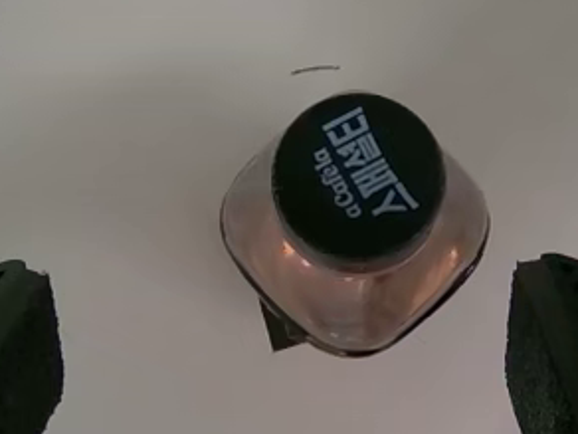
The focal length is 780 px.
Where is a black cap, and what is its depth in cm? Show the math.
Location: (359, 163)
Endpoints: (272, 177), (444, 177)
Span in pixels = 444 − 272 = 172 px
Real span ≈ 3.9 cm
Depth = focal length × real span / span in pixels = 780 × 3.9 / 172 = 17.7 cm
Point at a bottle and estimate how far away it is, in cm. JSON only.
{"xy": [355, 222], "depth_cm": 17.2}
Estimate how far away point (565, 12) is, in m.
0.361
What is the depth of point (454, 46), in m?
0.358
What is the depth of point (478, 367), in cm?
32.8
